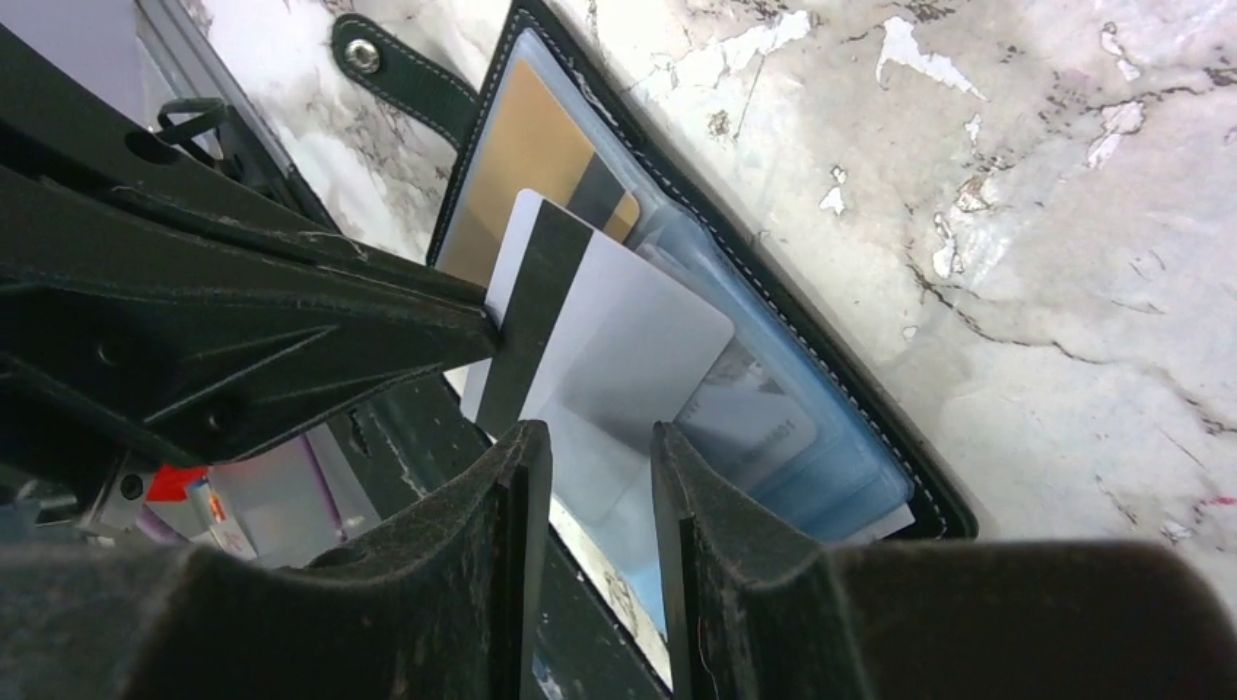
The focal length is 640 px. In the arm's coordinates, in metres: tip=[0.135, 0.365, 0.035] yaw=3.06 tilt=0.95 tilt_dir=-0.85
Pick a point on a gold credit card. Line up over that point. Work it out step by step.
Gold credit card: at (534, 156)
Where the gripper would land: (627, 423)
Error right in the picture ≈ -0.038 m
Error up in the picture ≈ 0.063 m
Picture right, in the arm's axes = (cos(yaw), sin(yaw)) = (cos(3.06), sin(3.06)) = (-0.997, 0.082)
Picture up, in the arm's axes = (-sin(yaw), cos(yaw)) = (-0.082, -0.997)
Move = error right * picture right + error up * picture up = -0.038 * (-0.997, 0.082) + 0.063 * (-0.082, -0.997) = (0.033, -0.066) m
New position = tip + move = (0.135, 0.365) + (0.033, -0.066) = (0.168, 0.299) m
Distance to move = sqrt(0.033^2 + (-0.066)^2) = 0.074 m
Lined up before moving (within 0.02 m)? 0.074 >= 0.02, so no
